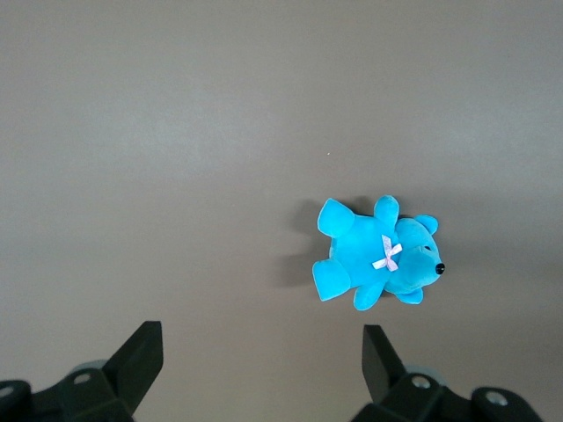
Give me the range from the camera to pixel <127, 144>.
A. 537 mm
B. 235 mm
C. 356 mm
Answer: A
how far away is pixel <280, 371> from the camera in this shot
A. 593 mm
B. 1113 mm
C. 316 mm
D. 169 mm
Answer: A
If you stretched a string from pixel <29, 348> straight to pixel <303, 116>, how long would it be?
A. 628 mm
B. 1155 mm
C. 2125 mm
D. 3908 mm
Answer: A
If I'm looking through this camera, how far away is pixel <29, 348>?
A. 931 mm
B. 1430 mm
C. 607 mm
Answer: C
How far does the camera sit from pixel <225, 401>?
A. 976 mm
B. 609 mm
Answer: B
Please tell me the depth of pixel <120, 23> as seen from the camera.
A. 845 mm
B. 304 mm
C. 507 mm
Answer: C
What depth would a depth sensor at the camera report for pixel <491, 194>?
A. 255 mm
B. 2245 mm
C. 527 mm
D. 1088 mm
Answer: C
